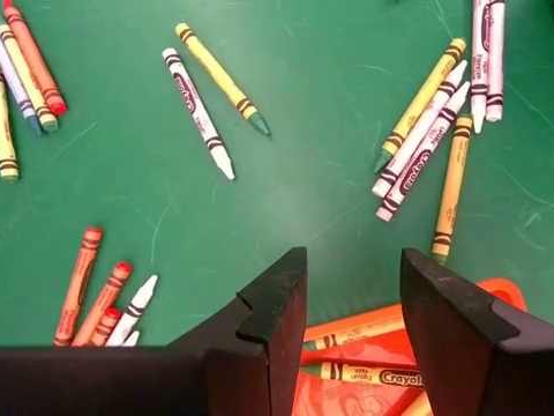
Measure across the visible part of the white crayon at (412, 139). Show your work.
Physical span: about 9.2 cm
Opposite edges: (376, 195), (465, 61)
Apparent span = sqrt((465 - 376)^2 + (195 - 61)^2) = 161 px
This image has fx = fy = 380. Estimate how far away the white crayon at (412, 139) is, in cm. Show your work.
Depth = focal length * physical span / apparent span = 380 * 9.2 / 161 = 21.7 cm
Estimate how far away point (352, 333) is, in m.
0.201
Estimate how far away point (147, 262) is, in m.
0.227
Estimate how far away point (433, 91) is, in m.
0.213
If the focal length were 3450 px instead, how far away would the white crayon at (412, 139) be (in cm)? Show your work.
Depth = focal length * physical span / apparent span = 3450 * 9.2 / 161 = 197.1 cm
